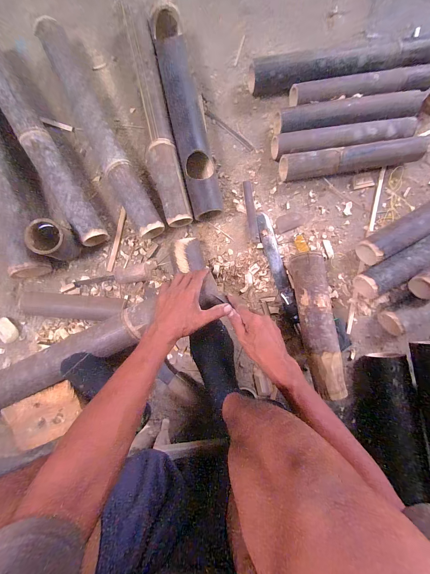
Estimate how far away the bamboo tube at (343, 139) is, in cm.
57.2
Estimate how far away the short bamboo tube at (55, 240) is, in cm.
51.5
